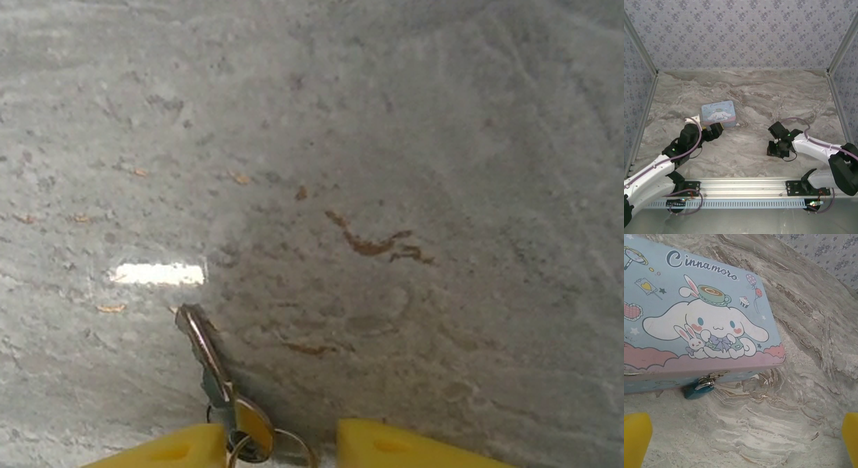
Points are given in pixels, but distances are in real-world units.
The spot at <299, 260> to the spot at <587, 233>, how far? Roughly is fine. 0.04 m.
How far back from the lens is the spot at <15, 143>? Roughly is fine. 0.08 m.
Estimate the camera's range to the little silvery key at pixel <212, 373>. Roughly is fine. 0.09 m.
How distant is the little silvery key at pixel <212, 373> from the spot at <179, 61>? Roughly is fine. 0.05 m.
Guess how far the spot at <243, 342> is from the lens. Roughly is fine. 0.09 m.
